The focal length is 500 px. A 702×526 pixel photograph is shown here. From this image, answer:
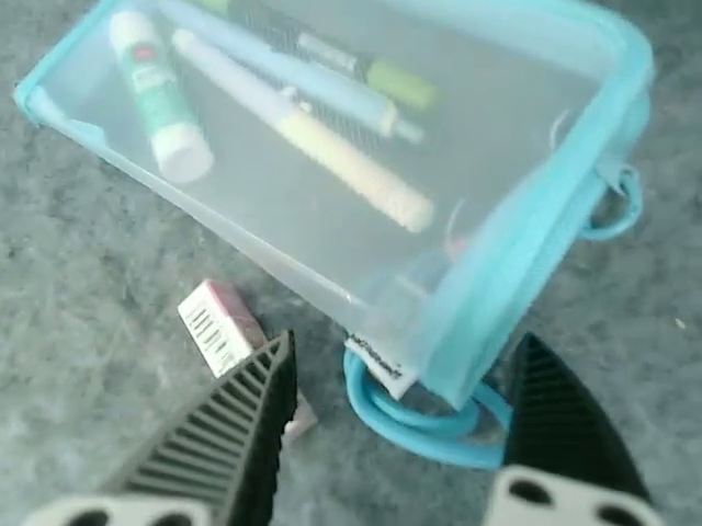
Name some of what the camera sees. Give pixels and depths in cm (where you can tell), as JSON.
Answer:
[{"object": "turquoise loop strap", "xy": [417, 416]}, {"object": "barcode sleeve", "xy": [221, 324], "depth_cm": 16.0}]

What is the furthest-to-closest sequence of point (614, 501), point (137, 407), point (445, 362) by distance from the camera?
point (137, 407), point (445, 362), point (614, 501)

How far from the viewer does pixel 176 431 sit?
0.09m

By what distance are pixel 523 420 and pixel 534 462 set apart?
1.2 centimetres

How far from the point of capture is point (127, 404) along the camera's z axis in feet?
0.58

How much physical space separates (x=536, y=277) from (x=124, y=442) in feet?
0.48

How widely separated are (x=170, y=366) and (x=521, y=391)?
124 millimetres

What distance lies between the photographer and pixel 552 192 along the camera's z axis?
0.13 m

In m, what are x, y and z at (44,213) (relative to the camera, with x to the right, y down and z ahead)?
(-0.118, -0.020, 0.197)

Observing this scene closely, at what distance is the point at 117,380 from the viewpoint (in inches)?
7.06

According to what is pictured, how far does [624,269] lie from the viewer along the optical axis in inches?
6.08

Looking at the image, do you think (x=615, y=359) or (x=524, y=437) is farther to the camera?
(x=615, y=359)

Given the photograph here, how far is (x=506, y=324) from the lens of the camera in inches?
4.89

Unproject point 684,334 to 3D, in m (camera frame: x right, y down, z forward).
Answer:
(0.102, 0.021, 0.149)

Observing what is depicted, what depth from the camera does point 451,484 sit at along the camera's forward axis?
0.505ft

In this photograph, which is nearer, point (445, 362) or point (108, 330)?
point (445, 362)

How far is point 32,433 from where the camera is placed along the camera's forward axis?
0.18m

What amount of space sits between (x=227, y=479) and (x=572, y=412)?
0.06 meters
